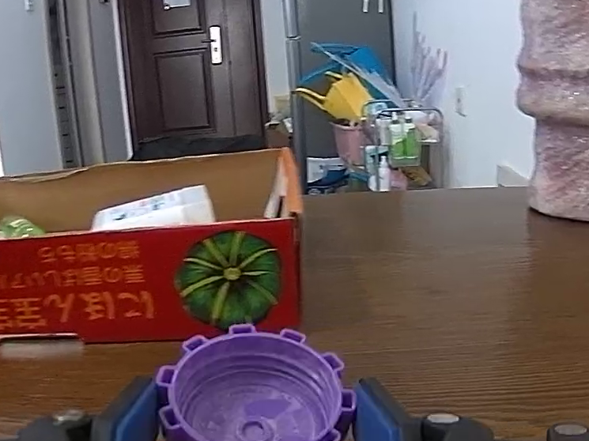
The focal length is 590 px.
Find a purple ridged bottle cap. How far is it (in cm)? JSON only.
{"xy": [255, 413], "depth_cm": 14.7}
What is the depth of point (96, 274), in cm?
32.4
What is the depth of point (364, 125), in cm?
221.8
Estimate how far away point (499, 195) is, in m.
0.599
